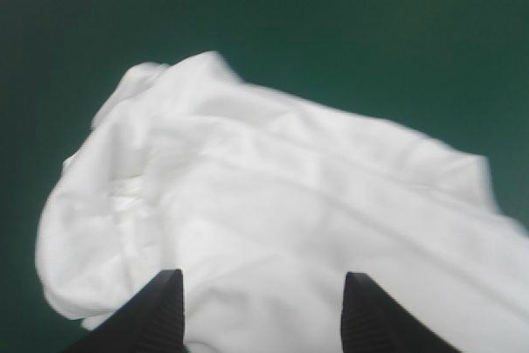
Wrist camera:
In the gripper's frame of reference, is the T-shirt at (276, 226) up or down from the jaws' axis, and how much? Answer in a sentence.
The gripper should go 3.7 cm down.
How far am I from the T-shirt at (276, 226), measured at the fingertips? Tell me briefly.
Distance from the fingertips to the T-shirt at (276, 226): 13.0 cm.
